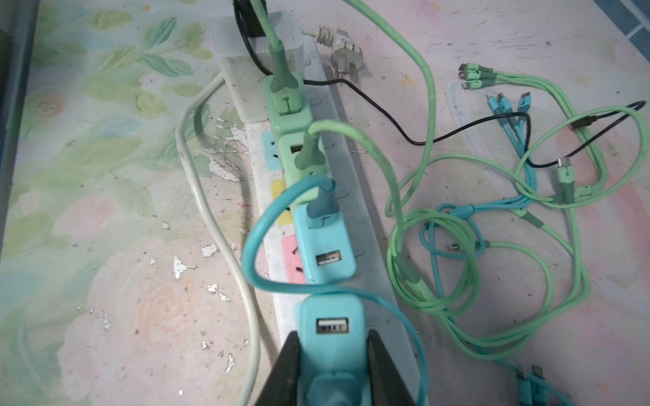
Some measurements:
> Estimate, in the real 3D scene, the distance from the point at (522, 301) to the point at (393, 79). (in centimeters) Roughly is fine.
Somewhere around 23 cm.
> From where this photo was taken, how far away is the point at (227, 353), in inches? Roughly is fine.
It's roughly 6 in from the lens.
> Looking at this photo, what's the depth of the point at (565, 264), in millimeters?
Somewhere near 201 mm.
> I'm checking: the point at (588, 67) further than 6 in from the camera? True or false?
True
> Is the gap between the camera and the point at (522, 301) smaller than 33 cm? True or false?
True
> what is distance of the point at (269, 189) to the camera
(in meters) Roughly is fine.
I'd say 0.17 m.
